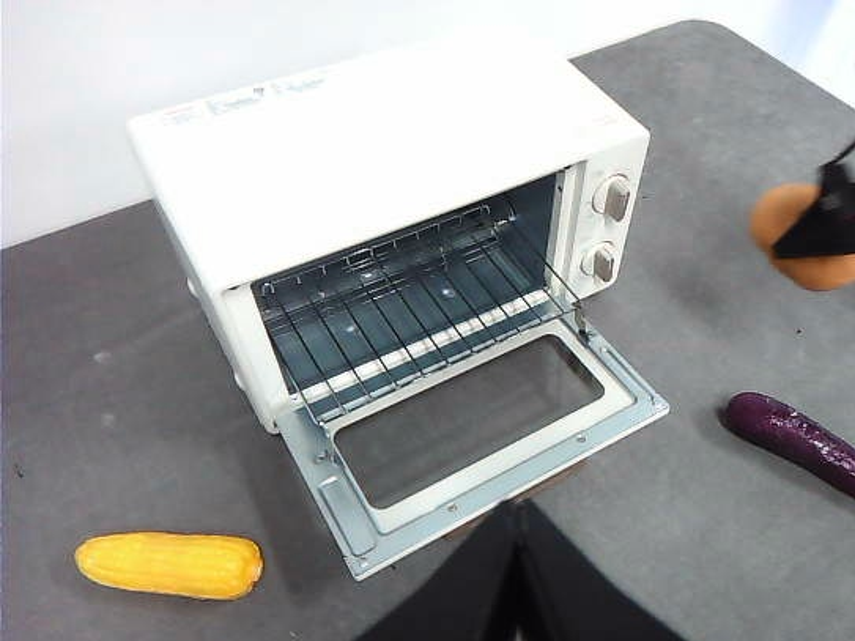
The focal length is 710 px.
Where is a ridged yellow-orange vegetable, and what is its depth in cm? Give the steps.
Position in the image: (155, 563)
Opposite edges: (76, 560), (260, 569)
Size in the image = sqrt((260 - 76)**2 + (569 - 560)**2) = 184 px
Actual size ~ 13.5 cm
Distance from the camera = focal length * actual size / size in the image = 710 * 13.5 / 184 = 52.1 cm
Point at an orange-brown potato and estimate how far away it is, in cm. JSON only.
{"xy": [781, 205], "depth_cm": 55.9}
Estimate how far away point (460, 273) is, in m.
0.714
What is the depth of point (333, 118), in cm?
56.3
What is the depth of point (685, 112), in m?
0.960
